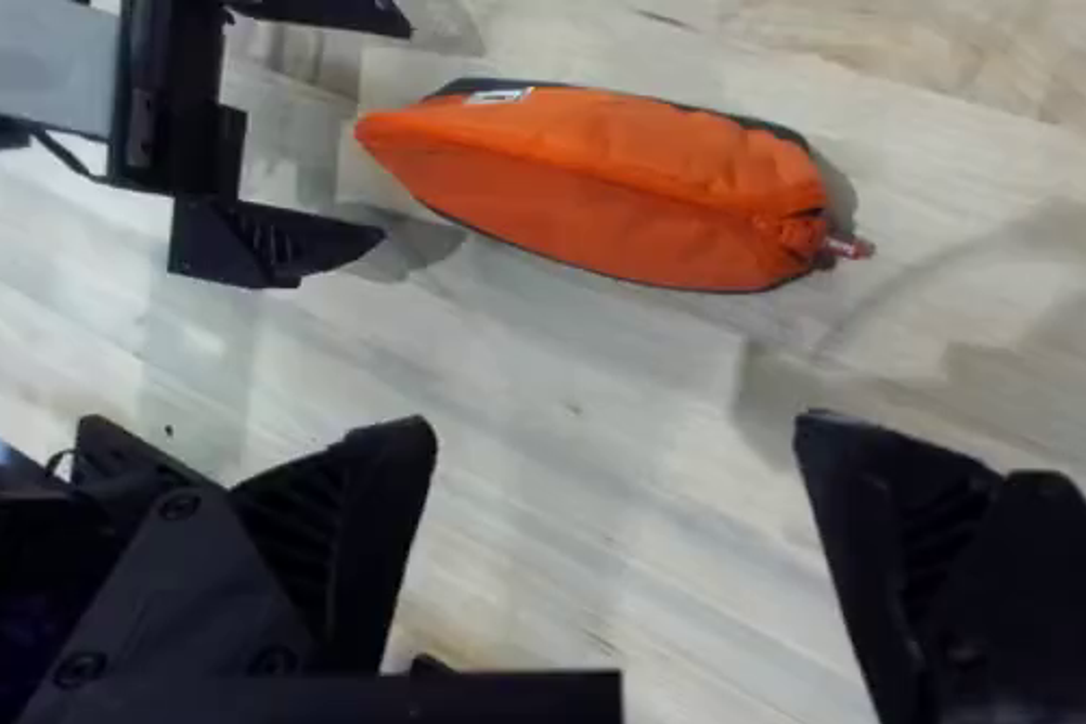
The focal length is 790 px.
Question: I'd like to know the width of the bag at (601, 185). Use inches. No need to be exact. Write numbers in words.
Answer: three inches

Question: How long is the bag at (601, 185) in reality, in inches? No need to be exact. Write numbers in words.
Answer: nine inches

